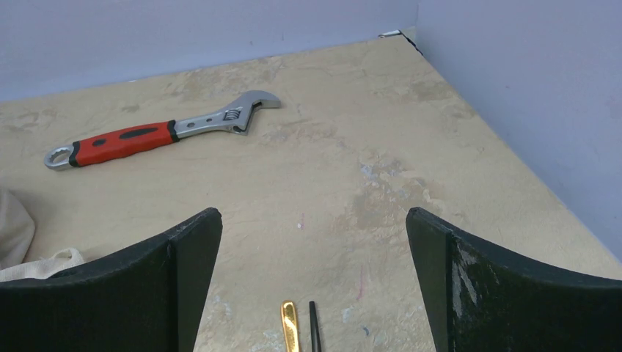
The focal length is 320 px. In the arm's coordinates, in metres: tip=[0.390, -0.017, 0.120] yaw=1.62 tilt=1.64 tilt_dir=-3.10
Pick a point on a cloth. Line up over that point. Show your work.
Cloth: at (16, 220)
Spot straight below the gripper: (324, 306)
Error right in the image: about -0.267 m
Error up in the image: about 0.071 m
Image right, in the arm's axes = (cos(yaw), sin(yaw)) = (cos(1.62), sin(1.62)) = (-0.049, 0.999)
Image up, in the arm's axes = (-sin(yaw), cos(yaw)) = (-0.999, -0.049)
Move = error right * image right + error up * image up = -0.267 * (-0.049, 0.999) + 0.071 * (-0.999, -0.049) = (-0.058, -0.270) m
Goal = tip + move = (0.390, -0.017) + (-0.058, -0.270) = (0.332, -0.287) m
Length of the move = sqrt((-0.058)^2 + (-0.270)^2) = 0.276 m
Lined up already (within 0.02 m)? 0.276 >= 0.02, so no
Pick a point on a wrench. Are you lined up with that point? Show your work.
Wrench: at (115, 144)
Spot straight below the gripper: (324, 306)
Error right in the image: about -0.218 m
Error up in the image: about 0.165 m
Image right, in the arm's axes = (cos(yaw), sin(yaw)) = (cos(1.62), sin(1.62)) = (-0.049, 0.999)
Image up, in the arm's axes = (-sin(yaw), cos(yaw)) = (-0.999, -0.049)
Move = error right * image right + error up * image up = -0.218 * (-0.049, 0.999) + 0.165 * (-0.999, -0.049) = (-0.154, -0.226) m
Goal = tip + move = (0.390, -0.017) + (-0.154, -0.226) = (0.236, -0.243) m
Length of the move = sqrt((-0.154)^2 + (-0.226)^2) = 0.273 m
Lined up (within 0.02 m)? 0.273 >= 0.02, so no
